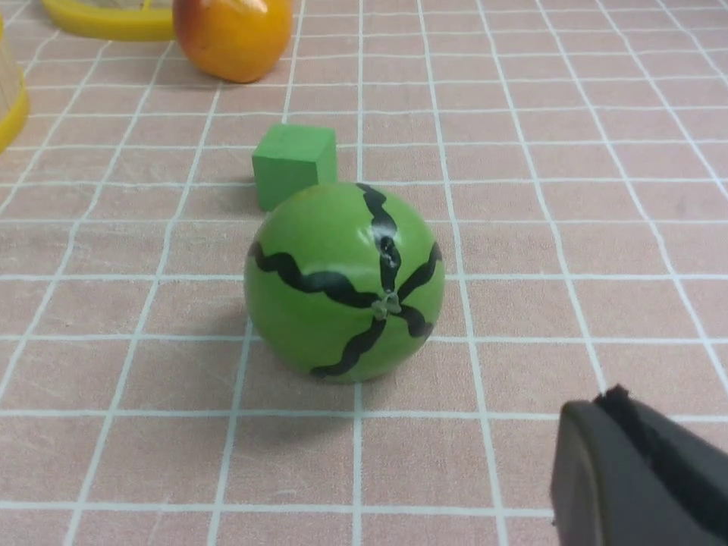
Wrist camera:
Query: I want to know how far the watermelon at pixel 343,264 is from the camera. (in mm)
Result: 228 millimeters
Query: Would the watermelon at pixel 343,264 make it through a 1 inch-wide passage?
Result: No
